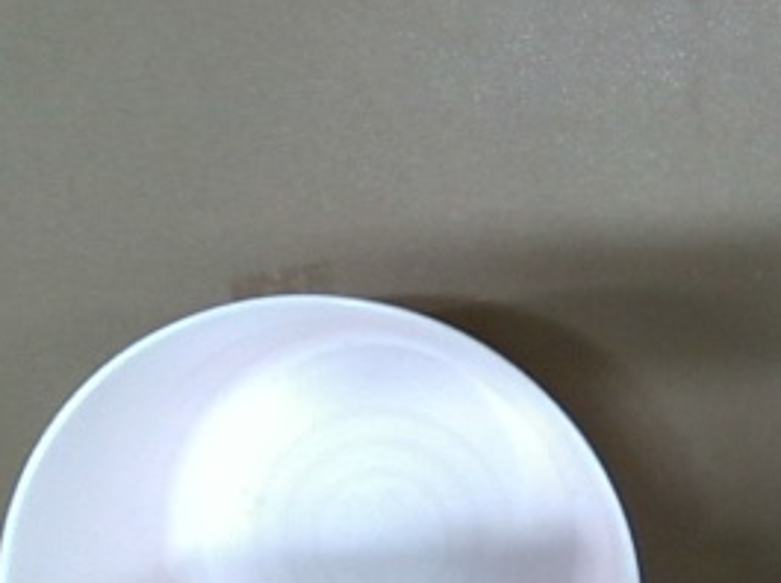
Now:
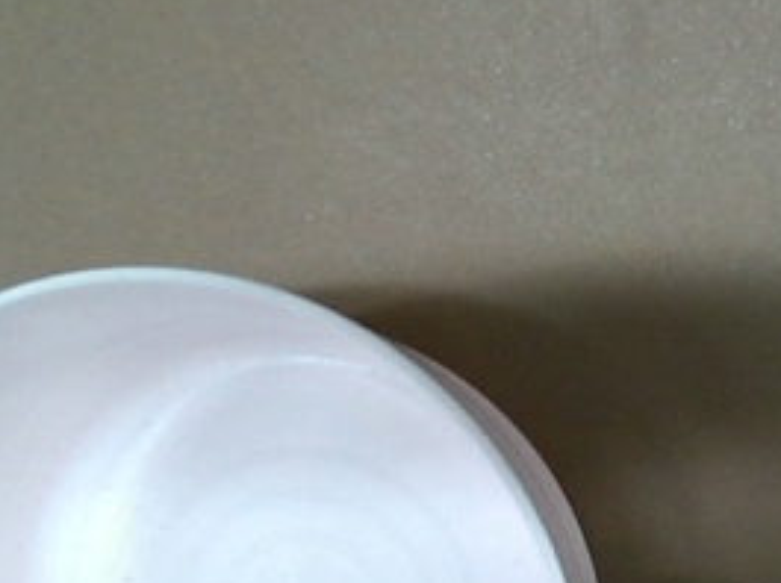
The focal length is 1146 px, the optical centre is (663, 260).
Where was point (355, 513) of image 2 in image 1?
[465, 447]
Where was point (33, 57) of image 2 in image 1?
[236, 90]
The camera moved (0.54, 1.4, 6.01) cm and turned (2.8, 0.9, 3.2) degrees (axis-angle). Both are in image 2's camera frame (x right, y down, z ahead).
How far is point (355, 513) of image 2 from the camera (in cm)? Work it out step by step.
Same point in image 1: (465, 447)
Lens distortion: small
Corrected for the turn = (465, 447) rotated by (-2.8, -0.9, -3.2) degrees = (457, 517)
Disparity in x = 457 - 355 = 102 px
Pixels from centre = 457 - 663 = -206 px
Depth = (focal length * move right - pixels from centre * move ahead) / disparity = (1146 * 0.54 - (-206) * 6.01) / 102 = (618.84 - (-1238.06)) / 102 = 1856.9 / 102 = 18.2 cm
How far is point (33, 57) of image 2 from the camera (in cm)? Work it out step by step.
Same point in image 1: (236, 90)
Lens distortion: small
Corrected for the turn = (236, 90) rotated by (-2.8, -0.9, -3.2) degrees = (211, 171)
Disparity in x = 211 - 33 = 178 px
Pixels from centre = 211 - 663 = -452 px
Depth = (focal length * move right - pixels from centre * move ahead) / disparity = (1146 * 0.54 - (-452) * 6.01) / 178 = (618.84 - (-2716.52)) / 178 = 3335.36 / 178 = 18.7 cm
